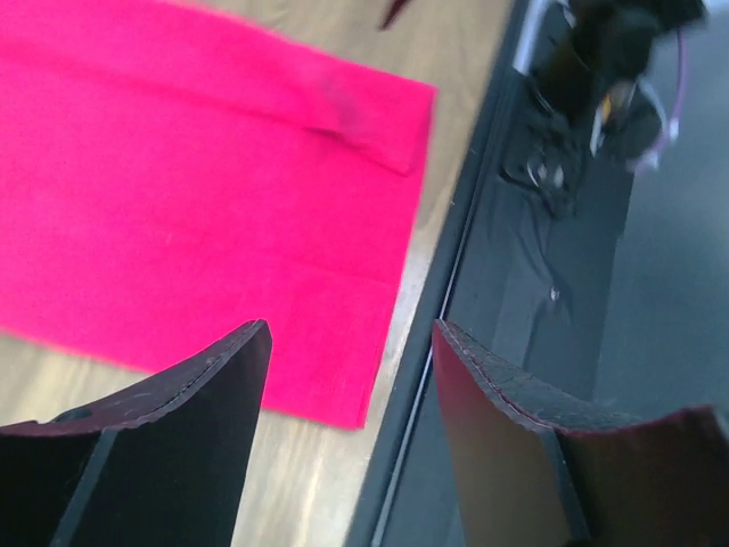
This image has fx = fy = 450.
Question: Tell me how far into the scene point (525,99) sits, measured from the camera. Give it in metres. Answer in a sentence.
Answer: Its depth is about 0.385 metres.

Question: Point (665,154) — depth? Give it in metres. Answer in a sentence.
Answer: It's 0.394 metres away.

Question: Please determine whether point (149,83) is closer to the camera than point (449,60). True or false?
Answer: true

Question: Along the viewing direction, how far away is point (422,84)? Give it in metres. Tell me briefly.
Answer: Around 0.371 metres.

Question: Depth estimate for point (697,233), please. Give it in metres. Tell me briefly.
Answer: Somewhere near 0.377 metres.

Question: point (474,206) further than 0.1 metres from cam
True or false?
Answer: true

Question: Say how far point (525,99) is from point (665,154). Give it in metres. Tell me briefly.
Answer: 0.137 metres

